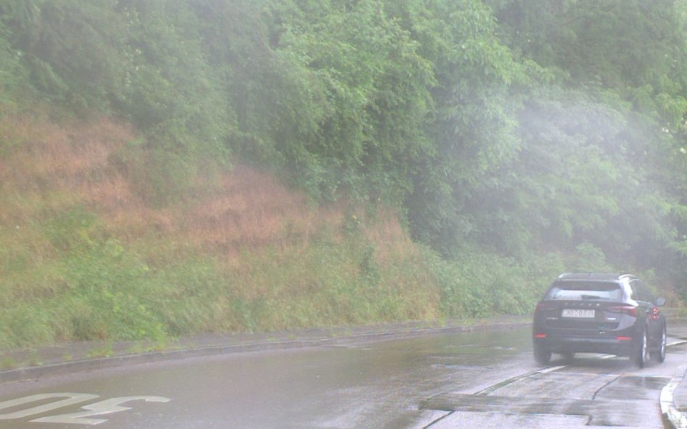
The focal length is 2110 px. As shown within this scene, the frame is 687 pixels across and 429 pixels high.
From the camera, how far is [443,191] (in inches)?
2092

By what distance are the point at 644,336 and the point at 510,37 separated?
74.5 ft

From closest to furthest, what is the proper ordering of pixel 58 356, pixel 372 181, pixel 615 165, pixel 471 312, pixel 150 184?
pixel 58 356, pixel 150 184, pixel 372 181, pixel 471 312, pixel 615 165

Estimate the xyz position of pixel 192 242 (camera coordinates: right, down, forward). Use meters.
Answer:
(-2.66, 0.49, 37.15)

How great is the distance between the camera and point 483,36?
5283 cm

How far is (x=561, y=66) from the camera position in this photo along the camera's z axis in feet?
217

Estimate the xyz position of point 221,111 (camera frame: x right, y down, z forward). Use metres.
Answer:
(-2.32, -1.93, 39.96)

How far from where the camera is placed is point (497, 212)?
5839 centimetres

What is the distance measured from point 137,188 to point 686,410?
16.9 meters

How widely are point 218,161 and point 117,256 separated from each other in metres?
5.92

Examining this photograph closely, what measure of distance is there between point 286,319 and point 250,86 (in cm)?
542

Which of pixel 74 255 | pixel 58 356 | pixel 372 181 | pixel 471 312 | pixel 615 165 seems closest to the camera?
pixel 58 356

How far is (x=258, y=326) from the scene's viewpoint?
38071 mm

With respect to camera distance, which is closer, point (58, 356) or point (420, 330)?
point (58, 356)

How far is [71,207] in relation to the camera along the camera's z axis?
33208 millimetres

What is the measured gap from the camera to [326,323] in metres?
41.7

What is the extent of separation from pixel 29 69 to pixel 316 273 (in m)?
12.7

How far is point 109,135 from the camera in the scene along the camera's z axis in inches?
1436

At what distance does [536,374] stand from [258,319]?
1085cm

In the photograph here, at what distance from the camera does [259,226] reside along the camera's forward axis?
4134cm

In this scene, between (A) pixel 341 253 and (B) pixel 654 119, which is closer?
(A) pixel 341 253

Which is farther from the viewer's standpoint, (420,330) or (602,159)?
(602,159)

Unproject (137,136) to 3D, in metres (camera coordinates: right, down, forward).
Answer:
(-3.66, -1.38, 37.54)
